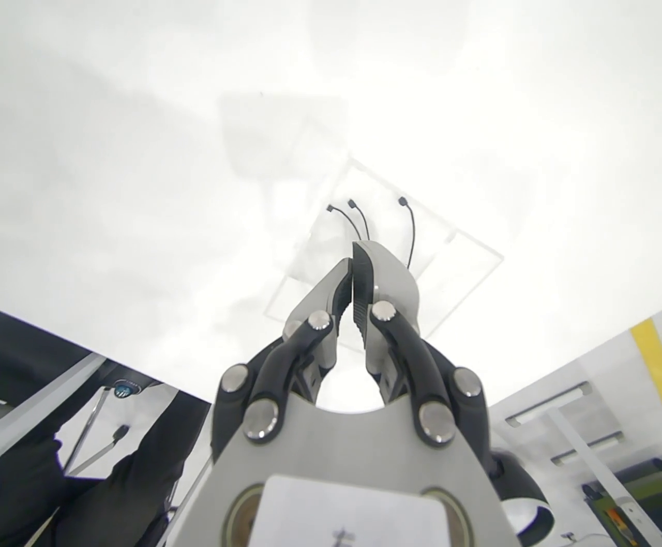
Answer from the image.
Operator: What's the z-distance of pixel (447,176) from the camera?
(1) 18.3 inches
(2) 33.2 inches
(3) 5.6 inches
(4) 10.1 inches
Robot: 3
Operator: If you measured from the camera, would pixel (93,366) or pixel (544,241) be closer?
(1) pixel (544,241)
(2) pixel (93,366)
Robot: 1
Operator: So how far away from us is pixel (149,346) in this picture?
(1) 3.5 inches
(2) 7.3 inches
Robot: 2
Operator: how far between pixel (149,346) and pixel (518,196)
(1) 22.9 inches
(2) 11.6 inches
Robot: 2
